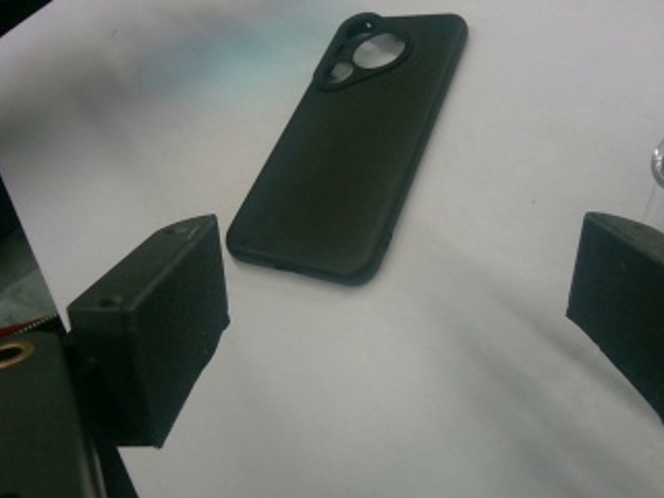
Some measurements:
**What's the camera's distance to the black phone located at column 351, row 156? [millimetres] Reply in plain English.**
Approximately 209mm.

**What's the camera's distance to point column 360, row 438? [millimetres] Reply in plain English.**
Approximately 154mm.

**What's the camera's distance to point column 501, row 191? [millimetres] Reply in plain English.**
Approximately 181mm.

**What's the camera's distance to point column 613, row 256? [millimetres] Reply in plain English.**
Approximately 83mm.

**What's the camera's distance to point column 370, row 61? [millimetres] Reply in plain English.**
Approximately 244mm.

**What's the camera's distance to point column 185, row 447? [millimetres] Reply in plain English.**
Approximately 178mm.

**How much farther than point column 513, row 191 is point column 115, row 260 from the camera? [millimetres] Reply in plain English.**
71mm.

